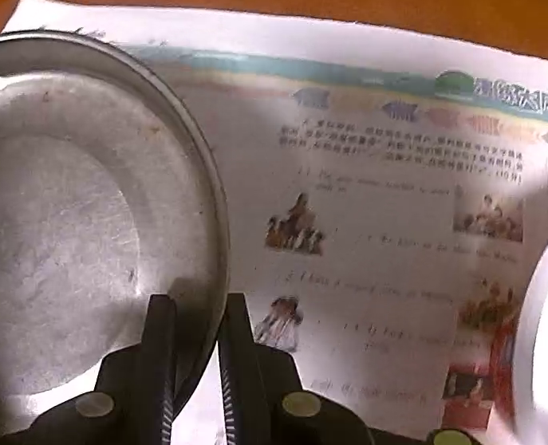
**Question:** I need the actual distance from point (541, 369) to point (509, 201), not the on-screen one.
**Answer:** 7.2 centimetres

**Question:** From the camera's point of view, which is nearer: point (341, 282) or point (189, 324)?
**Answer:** Point (189, 324)

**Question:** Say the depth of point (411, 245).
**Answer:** 19.1 centimetres

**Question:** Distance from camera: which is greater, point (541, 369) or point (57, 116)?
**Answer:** Point (541, 369)

